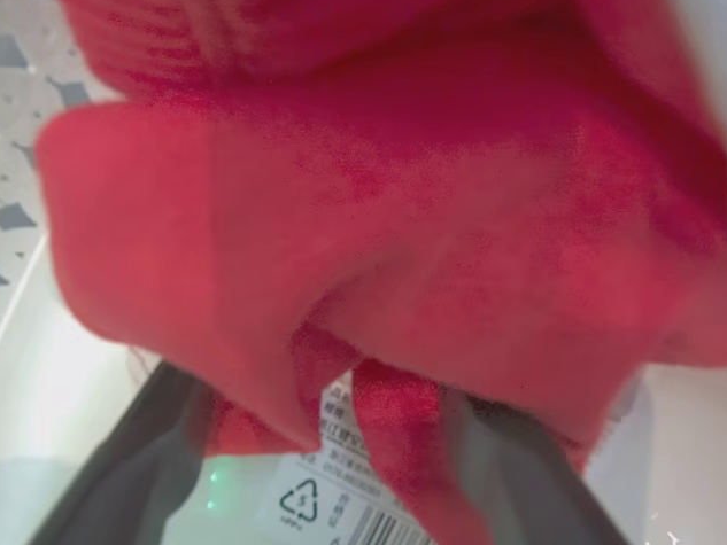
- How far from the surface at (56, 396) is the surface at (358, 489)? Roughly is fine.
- approximately 3 inches
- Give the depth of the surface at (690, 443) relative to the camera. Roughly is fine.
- approximately 5 inches
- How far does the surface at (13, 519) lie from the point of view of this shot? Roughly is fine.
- approximately 5 inches
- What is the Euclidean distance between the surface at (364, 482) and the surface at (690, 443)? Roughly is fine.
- approximately 3 inches
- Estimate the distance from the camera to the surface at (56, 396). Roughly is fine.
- approximately 5 inches
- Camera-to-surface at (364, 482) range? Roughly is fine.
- approximately 5 inches
